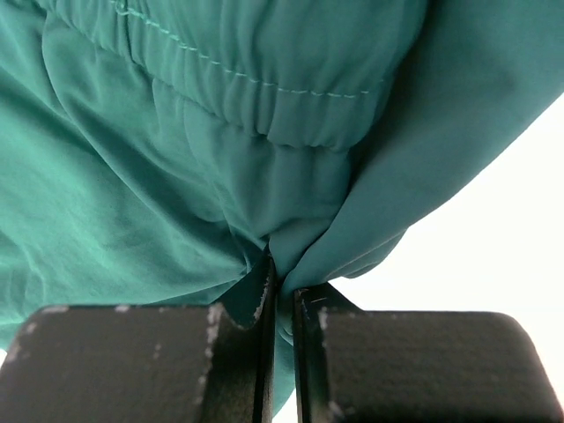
(1) Tell me the distance from the viewpoint to the surface at (x=147, y=309). Roughly is fine. Don't use digits.
Solution: thirty-four millimetres
(2) Camera distance of the surface at (x=38, y=16)? Roughly is fine. Don't use digits.
Solution: one hundred eleven millimetres
(3) Checking: how far is the surface at (x=244, y=134) from my camera right now? Roughly is fine. Don't use digits.
Solution: ninety millimetres
